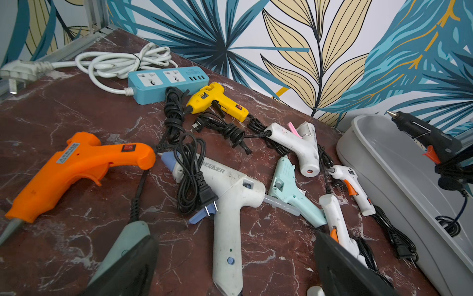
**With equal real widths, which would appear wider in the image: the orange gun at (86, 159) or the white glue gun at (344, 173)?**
the orange gun

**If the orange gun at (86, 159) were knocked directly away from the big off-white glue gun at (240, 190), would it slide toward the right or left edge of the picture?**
left

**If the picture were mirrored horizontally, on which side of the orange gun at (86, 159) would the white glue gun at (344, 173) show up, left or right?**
left

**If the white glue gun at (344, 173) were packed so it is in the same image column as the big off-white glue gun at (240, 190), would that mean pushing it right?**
no

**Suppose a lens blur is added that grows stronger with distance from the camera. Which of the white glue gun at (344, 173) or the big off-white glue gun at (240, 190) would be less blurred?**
the big off-white glue gun

